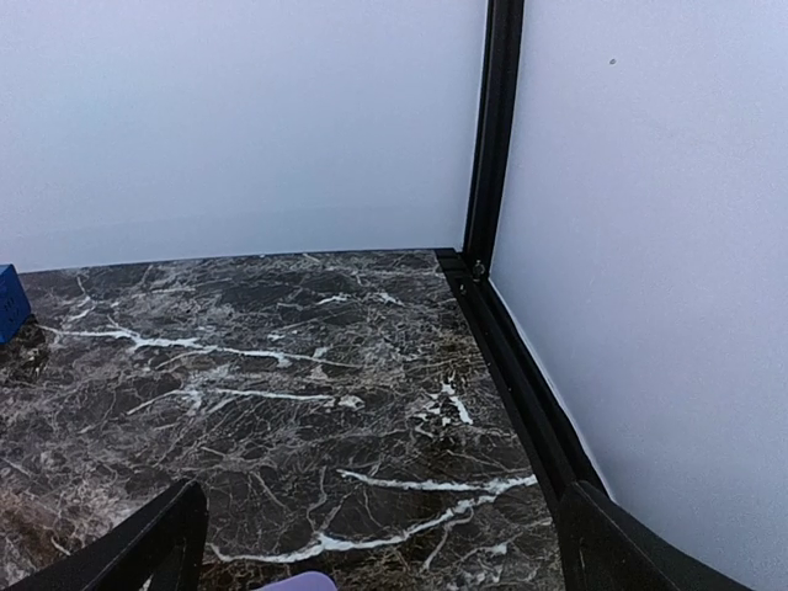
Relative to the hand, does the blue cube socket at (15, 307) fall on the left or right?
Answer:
left
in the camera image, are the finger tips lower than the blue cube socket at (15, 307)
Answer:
yes
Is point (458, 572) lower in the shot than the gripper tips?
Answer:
yes
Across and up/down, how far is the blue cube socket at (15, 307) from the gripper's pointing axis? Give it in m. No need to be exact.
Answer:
left 0.37, then down 0.06
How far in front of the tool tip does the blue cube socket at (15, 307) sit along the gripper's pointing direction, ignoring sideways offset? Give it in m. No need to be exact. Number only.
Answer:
0.21
